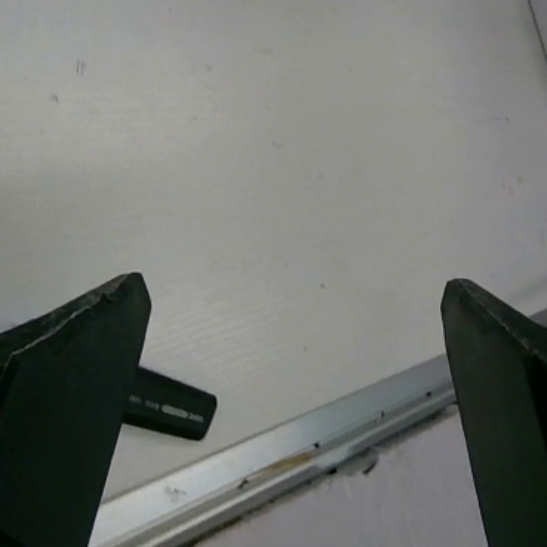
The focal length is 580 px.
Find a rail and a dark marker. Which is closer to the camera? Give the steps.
Rail: pixel (340, 418), depth ≈ 35.3 cm
Dark marker: pixel (166, 405), depth ≈ 27.7 cm
Depths: 27.7 < 35.3
Answer: dark marker
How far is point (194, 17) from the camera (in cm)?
30.7
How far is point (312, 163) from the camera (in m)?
0.345
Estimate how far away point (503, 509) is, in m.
0.103
